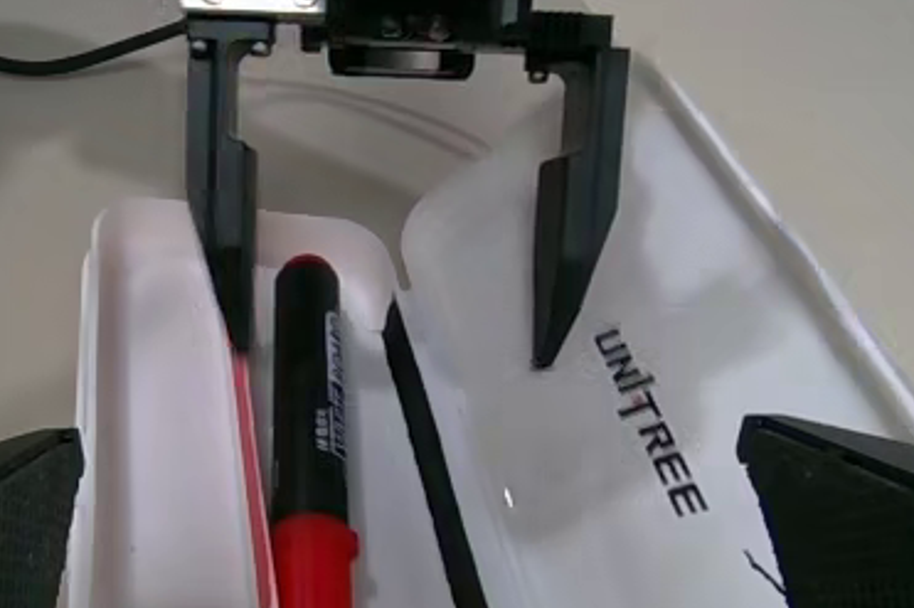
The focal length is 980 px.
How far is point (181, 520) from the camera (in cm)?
21.6
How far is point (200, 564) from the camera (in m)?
0.209
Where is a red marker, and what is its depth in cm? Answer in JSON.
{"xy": [314, 540], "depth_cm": 21.3}
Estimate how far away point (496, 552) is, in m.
0.225
